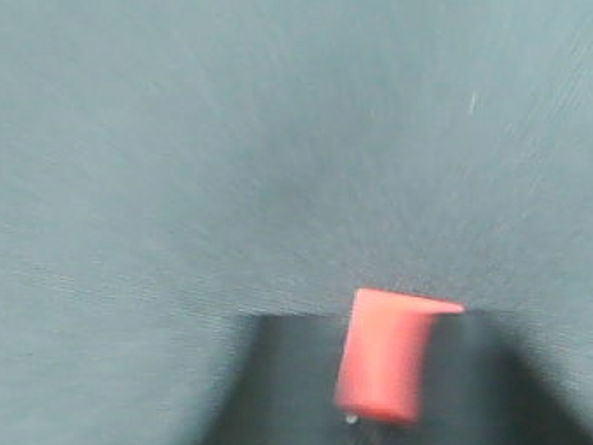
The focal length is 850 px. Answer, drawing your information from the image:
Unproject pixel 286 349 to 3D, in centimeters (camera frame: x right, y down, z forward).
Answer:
(-0.1, 1.6, 11.3)

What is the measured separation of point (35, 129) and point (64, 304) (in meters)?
0.080

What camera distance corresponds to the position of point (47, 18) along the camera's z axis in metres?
0.387

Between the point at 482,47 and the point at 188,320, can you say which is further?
the point at 482,47

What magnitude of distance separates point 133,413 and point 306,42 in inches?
6.52

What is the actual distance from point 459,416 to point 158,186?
259 mm

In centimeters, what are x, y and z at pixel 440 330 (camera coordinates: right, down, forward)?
(2.1, 1.6, 12.4)

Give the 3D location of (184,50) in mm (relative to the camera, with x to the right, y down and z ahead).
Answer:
(-49, -75, 371)

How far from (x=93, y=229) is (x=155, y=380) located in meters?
0.066

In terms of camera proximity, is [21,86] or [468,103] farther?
[21,86]

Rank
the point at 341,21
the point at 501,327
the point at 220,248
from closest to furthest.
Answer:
the point at 501,327 → the point at 220,248 → the point at 341,21

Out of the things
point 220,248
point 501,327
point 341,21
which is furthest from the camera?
point 341,21

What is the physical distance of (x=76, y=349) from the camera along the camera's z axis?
324 millimetres

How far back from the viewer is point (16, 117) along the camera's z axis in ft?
1.205

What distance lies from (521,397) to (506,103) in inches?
10.21

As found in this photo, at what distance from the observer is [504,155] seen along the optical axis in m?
0.333

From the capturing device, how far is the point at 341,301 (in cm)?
31.9

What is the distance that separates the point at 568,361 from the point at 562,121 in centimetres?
9.7

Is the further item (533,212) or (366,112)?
(366,112)

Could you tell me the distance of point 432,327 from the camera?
12.5 cm

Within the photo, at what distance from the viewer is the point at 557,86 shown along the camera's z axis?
0.342 metres

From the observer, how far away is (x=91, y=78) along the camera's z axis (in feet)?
1.217

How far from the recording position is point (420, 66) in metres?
0.354
